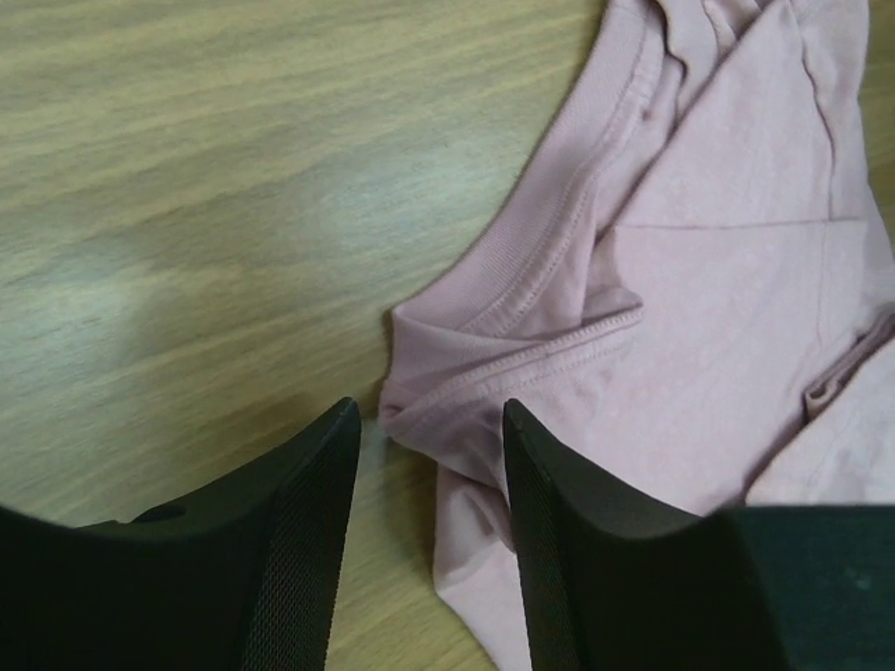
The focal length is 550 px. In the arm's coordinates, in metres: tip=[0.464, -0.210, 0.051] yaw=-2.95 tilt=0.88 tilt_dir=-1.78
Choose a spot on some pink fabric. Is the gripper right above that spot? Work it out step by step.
Pink fabric: at (685, 257)
Going straight down, the gripper lands at: (413, 404)
Gap right in the picture ~ 0.123 m
Gap up in the picture ~ 0.046 m
Picture right, in the arm's axes = (cos(yaw), sin(yaw)) = (cos(-2.95), sin(-2.95)) = (-0.982, -0.190)
Picture up, in the arm's axes = (-sin(yaw), cos(yaw)) = (0.190, -0.982)
Move = gap right * picture right + gap up * picture up = 0.123 * (-0.982, -0.190) + 0.046 * (0.190, -0.982) = (-0.112, -0.069) m
Goal = tip + move = (0.464, -0.210) + (-0.112, -0.069) = (0.352, -0.279) m
Length of the move = sqrt((-0.112)**2 + (-0.069)**2) = 0.132 m
Lined up (within 0.02 m)? 0.132 >= 0.02, so no
